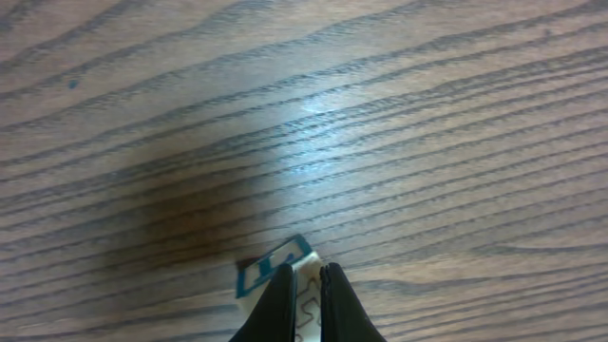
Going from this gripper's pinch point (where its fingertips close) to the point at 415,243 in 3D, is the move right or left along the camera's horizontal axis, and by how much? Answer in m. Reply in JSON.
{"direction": "right", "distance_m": 0.050}

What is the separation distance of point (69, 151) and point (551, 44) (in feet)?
0.733

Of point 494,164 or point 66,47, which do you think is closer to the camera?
point 66,47

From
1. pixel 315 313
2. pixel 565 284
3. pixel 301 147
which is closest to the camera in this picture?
pixel 315 313

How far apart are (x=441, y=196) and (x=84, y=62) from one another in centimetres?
15.8

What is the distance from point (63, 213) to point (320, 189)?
9.8 cm

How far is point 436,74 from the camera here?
0.466ft

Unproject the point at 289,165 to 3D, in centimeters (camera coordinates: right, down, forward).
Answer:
(-0.7, -0.3, 12.9)

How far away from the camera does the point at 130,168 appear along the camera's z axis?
0.118 meters

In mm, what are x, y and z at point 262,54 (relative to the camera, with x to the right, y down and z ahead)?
(-18, -49, 128)

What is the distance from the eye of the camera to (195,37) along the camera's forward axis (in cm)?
12.3

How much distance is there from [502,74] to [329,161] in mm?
97

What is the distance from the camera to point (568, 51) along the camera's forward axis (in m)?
0.156

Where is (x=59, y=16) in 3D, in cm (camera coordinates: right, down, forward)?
(-9.2, -5.8, 11.4)

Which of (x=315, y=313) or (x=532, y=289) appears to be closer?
(x=315, y=313)

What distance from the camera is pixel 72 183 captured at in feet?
0.375

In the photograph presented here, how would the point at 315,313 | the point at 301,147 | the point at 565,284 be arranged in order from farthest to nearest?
the point at 565,284 > the point at 301,147 > the point at 315,313

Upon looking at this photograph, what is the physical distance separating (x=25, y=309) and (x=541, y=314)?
223 millimetres

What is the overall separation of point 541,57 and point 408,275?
0.419 ft

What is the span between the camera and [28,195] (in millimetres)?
112

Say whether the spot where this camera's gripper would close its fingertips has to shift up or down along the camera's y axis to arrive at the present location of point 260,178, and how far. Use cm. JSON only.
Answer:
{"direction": "up", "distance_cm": 3.1}

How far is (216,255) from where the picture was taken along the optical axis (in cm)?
12.3

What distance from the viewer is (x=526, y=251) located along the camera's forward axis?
0.150 meters

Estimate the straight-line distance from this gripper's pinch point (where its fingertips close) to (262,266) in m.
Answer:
0.031

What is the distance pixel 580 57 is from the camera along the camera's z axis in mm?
157

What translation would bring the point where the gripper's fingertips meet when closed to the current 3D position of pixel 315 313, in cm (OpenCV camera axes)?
(0.4, 1.3, 0.6)
